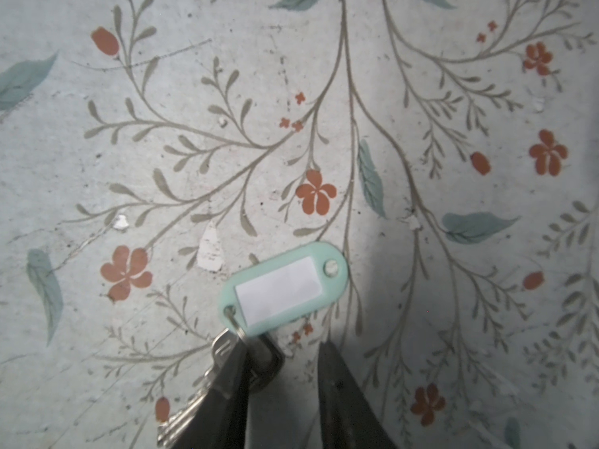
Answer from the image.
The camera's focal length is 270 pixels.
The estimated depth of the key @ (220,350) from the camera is 9.9cm.
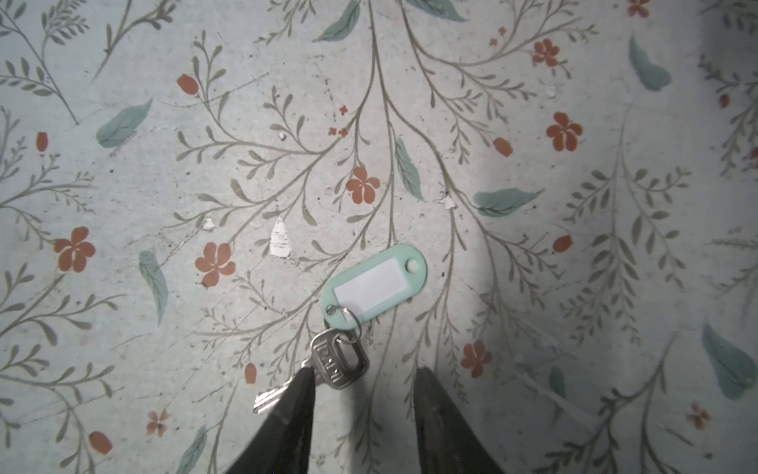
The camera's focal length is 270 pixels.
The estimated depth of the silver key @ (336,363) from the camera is 11.8cm.
